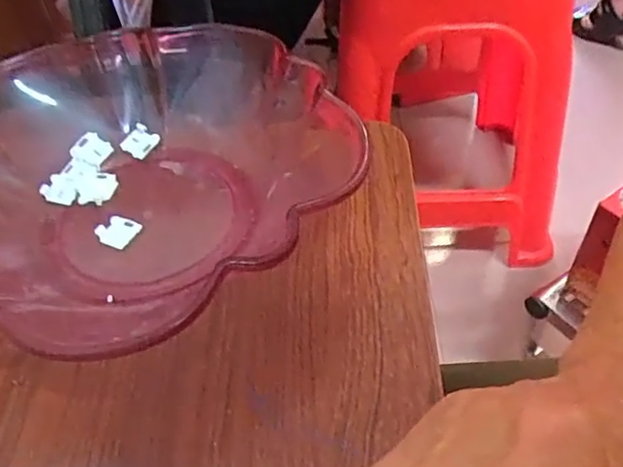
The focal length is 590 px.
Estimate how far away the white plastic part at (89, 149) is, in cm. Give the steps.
Endpoints: (96, 132), (73, 159)
Actual size: about 2.3 cm
Apparent size = sqrt((96 - 73)^2 + (159 - 132)^2) = 35 px
Depth = focal length * actual size / apparent size = 590 * 2.3 / 35 = 38.8 cm
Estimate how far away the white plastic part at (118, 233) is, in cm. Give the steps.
Endpoints: (129, 218), (104, 245)
Actual size: about 2.1 cm
Apparent size = sqrt((129 - 104)^2 + (245 - 218)^2) = 37 px
Depth = focal length * actual size / apparent size = 590 * 2.1 / 37 = 33.5 cm
